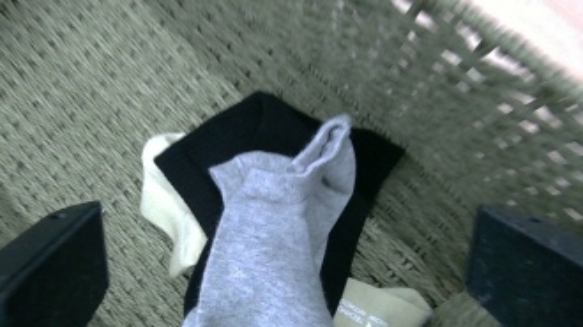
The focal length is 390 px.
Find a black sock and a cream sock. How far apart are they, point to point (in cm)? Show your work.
Black sock: pixel (265, 128), depth ≈ 21.9 cm
Cream sock: pixel (165, 211), depth ≈ 23.4 cm
Difference across the image ≈ 7.7 cm
Depth difference = 23.4 − 21.9 = 1.5 cm
Straight-line distance = √(difference across the image² + depth difference²) = √(7.7² + 1.5²) = 7.8 cm
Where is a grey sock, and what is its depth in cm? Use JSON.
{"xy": [274, 273], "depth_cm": 18.1}
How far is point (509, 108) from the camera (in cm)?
14.0
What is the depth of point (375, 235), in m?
0.228
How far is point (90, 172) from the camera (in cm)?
26.3
